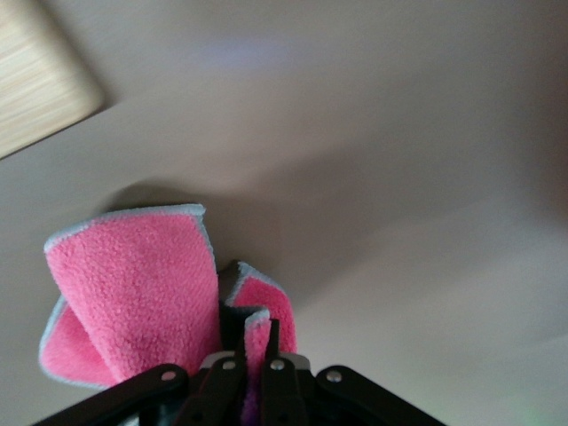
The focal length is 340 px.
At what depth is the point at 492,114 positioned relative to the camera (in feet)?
0.589

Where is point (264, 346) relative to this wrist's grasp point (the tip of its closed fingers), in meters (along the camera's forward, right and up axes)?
(-0.031, 0.003, 0.009)

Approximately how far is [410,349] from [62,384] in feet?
0.899

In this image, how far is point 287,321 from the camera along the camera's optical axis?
0.179m

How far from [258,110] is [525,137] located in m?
0.149

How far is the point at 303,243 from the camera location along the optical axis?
21.2 cm

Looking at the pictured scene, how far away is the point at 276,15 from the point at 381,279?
0.567 ft

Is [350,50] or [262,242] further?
[262,242]

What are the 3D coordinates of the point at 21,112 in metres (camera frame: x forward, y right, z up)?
(0.139, -0.108, 0.042)

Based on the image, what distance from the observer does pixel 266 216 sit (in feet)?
0.648

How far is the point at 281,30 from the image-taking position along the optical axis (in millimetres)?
147

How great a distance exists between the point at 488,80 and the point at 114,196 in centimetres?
20.0

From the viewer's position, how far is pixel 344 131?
175mm

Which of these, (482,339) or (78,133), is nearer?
(78,133)

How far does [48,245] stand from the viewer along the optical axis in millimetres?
155

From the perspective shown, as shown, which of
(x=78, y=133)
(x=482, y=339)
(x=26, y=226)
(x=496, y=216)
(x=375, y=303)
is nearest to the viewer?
(x=78, y=133)

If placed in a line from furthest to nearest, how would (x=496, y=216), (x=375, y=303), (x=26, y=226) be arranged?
(x=375, y=303), (x=496, y=216), (x=26, y=226)

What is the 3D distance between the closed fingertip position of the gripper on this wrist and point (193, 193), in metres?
0.084

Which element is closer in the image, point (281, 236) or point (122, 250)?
point (122, 250)

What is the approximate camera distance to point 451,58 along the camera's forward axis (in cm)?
16.1

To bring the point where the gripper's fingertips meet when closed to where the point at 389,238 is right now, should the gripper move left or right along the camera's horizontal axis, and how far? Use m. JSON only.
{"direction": "right", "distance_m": 0.076}

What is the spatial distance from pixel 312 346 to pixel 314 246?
0.326 ft

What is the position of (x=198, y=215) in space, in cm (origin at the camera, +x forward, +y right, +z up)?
(18.1, -4.6, 0.0)

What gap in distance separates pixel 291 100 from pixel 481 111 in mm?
101

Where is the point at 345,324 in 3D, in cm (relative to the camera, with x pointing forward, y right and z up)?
(25.7, 4.5, -8.3)

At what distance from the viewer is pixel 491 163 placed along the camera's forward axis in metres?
0.196

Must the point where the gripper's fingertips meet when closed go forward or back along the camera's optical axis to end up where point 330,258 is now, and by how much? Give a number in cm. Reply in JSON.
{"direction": "forward", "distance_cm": 5.7}
